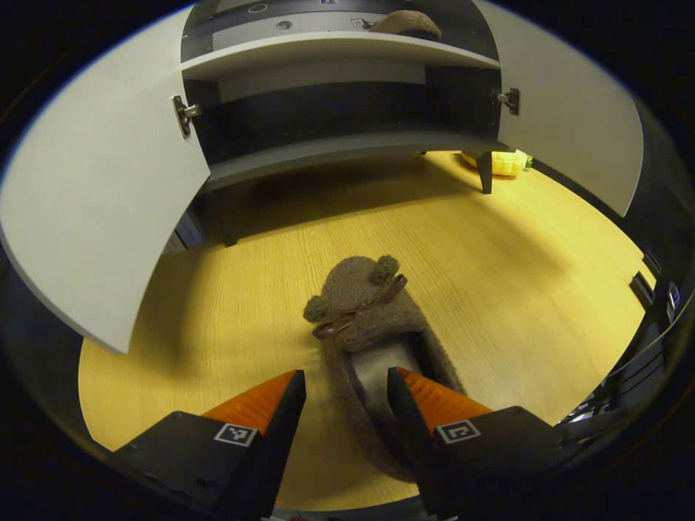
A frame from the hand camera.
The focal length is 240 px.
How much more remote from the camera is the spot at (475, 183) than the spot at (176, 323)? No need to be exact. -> 0.17 m
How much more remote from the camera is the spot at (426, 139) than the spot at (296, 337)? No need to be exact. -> 0.06 m
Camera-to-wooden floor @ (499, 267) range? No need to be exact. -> 0.25 m
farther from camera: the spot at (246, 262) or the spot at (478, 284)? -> The spot at (246, 262)
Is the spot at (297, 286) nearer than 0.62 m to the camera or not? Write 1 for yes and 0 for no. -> 1
